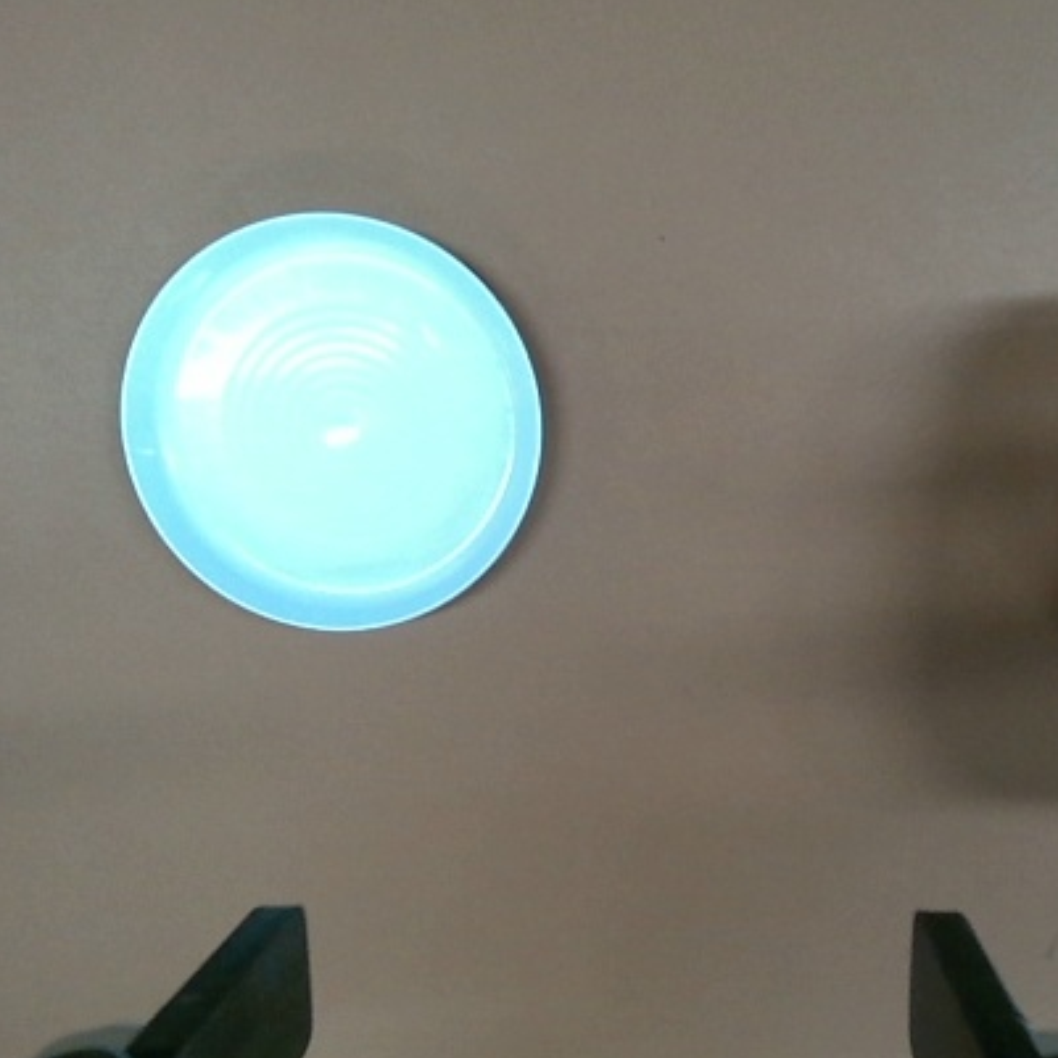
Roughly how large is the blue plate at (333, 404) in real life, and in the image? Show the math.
Physical span ≈ 18.4 cm
Edge pixels: (122, 422), (539, 422)
Span in pixels = 539 − 122 = 417 px
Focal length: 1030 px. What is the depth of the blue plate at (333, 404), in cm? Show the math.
Depth = focal length × physical span ÷ span in pixels = 1030 × 18.4 ÷ 417 = 45.4 cm
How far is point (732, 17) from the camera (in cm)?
45.5
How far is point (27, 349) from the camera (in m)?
0.457
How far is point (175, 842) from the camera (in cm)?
50.4
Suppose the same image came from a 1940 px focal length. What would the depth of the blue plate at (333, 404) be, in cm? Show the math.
Depth = focal length × physical span ÷ span in pixels = 1940 × 18.4 ÷ 417 = 85.6 cm
